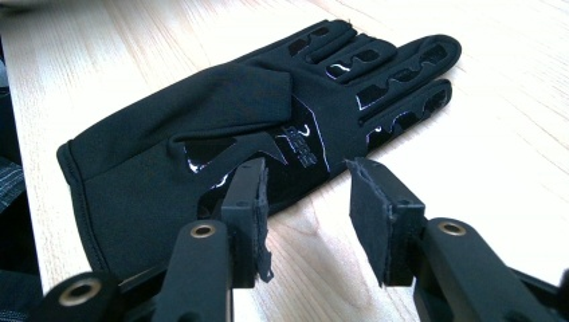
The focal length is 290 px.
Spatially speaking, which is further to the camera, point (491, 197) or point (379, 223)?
point (491, 197)

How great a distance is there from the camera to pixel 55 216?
0.496 ft

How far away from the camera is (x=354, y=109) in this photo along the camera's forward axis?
0.499 feet

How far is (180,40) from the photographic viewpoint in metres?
0.212

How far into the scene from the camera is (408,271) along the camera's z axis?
7.4cm

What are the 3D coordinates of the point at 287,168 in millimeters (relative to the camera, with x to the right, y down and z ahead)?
(2, 4, 138)

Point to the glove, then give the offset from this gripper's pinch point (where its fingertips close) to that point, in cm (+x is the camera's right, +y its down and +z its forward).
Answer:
(235, 114), offset (-3.3, -2.9, 3.3)

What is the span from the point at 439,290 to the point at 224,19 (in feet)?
0.723

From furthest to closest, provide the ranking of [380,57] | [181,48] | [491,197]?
1. [181,48]
2. [380,57]
3. [491,197]

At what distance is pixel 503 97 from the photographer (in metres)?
0.163

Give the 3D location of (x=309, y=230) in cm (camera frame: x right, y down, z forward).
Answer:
(1.2, 3.2, 13.6)

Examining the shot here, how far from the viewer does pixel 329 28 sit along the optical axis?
7.09 inches

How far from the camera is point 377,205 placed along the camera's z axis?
0.076m

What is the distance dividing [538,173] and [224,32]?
0.676 feet

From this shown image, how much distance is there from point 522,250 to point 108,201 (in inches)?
7.07

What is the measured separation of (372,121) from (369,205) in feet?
0.259

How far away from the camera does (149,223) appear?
0.380 feet

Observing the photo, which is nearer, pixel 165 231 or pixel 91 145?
pixel 165 231
